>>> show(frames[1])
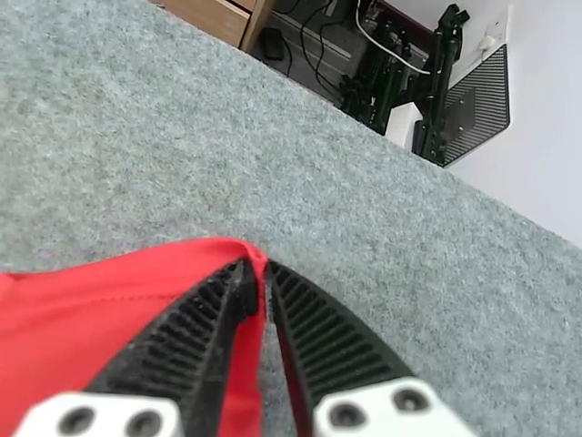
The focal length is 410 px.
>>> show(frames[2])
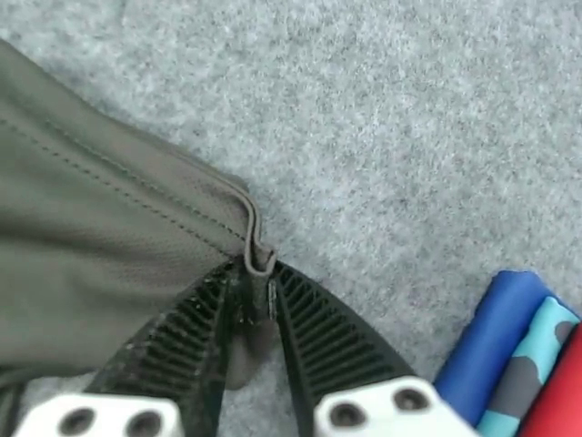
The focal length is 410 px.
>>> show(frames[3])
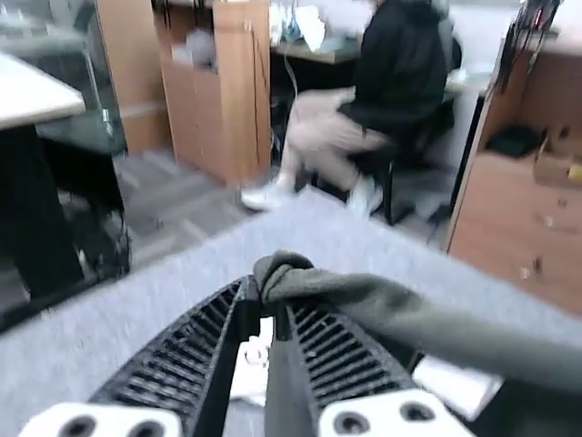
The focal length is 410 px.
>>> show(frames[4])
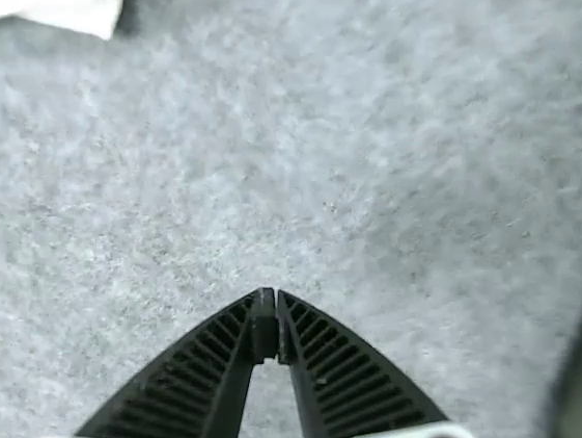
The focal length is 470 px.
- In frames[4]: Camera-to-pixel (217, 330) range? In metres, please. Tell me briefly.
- The distance from the camera to pixel (217, 330) is 0.11 m.
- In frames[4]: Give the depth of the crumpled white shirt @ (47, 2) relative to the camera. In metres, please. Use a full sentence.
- Along the camera's viewing axis, the crumpled white shirt @ (47, 2) is 0.14 m out.
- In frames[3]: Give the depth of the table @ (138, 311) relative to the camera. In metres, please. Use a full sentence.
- The range from the camera to the table @ (138, 311) is 0.54 m.
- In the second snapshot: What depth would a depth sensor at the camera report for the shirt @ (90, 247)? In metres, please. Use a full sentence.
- The picture puts the shirt @ (90, 247) at a depth of 0.12 m.
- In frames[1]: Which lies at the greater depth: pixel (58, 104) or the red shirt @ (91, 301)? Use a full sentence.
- Measured from the camera, the farther of pixel (58, 104) and the red shirt @ (91, 301) is pixel (58, 104).
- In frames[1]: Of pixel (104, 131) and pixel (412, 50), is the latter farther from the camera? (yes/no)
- Yes.
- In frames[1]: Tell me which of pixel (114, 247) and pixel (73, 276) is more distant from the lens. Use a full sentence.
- From the camera's viewpoint, the farther of pixel (114, 247) and pixel (73, 276) is pixel (114, 247).
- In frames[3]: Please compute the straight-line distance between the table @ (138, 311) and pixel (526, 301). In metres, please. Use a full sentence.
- The table @ (138, 311) and pixel (526, 301) sit about 0.49 m from each other.
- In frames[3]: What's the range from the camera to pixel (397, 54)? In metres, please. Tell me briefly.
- The range from the camera to pixel (397, 54) is 1.34 m.
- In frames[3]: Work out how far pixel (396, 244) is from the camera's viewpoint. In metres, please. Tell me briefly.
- The camera depth at pixel (396, 244) is 0.62 m.
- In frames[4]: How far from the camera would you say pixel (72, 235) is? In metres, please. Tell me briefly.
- The camera sees pixel (72, 235) at a depth of 0.17 m.
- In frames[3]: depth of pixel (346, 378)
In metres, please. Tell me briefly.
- Measured from the camera, pixel (346, 378) is 0.08 m away.
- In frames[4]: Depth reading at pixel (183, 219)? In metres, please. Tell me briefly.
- The z-distance from the camera to pixel (183, 219) is 0.16 m.
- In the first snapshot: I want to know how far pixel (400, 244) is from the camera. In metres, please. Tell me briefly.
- The camera sees pixel (400, 244) at a depth of 0.23 m.
